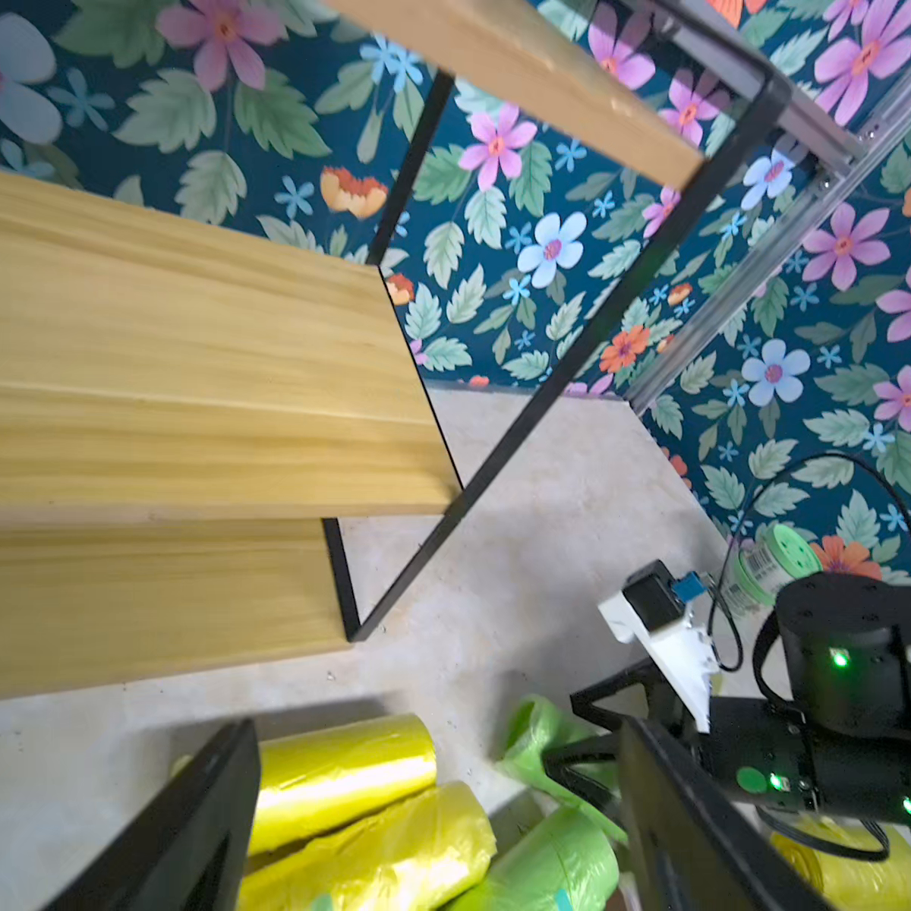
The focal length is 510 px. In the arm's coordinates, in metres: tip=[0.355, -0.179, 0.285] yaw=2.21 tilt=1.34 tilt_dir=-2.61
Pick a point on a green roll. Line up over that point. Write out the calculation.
Green roll: pixel (556, 871)
Spot straight below the gripper: (314, 865)
Offset right in the picture ≈ 0.166 m
Offset up in the picture ≈ 0.032 m
Picture right, in the arm's axes = (cos(yaw), sin(yaw)) = (cos(2.21), sin(2.21)) = (-0.597, 0.803)
Picture up, in the arm's axes = (-sin(yaw), cos(yaw)) = (-0.803, -0.597)
Move = offset right × picture right + offset up × picture up = 0.166 × (-0.597, 0.803) + 0.032 × (-0.803, -0.597) = (-0.125, 0.114) m
New position = tip + move = (0.355, -0.179) + (-0.125, 0.114) = (0.230, -0.065) m
Distance to move = √((-0.125)² + 0.114²) = 0.169 m
Lined up to begin with (within 0.02 m)? 0.169 ≥ 0.02, so no
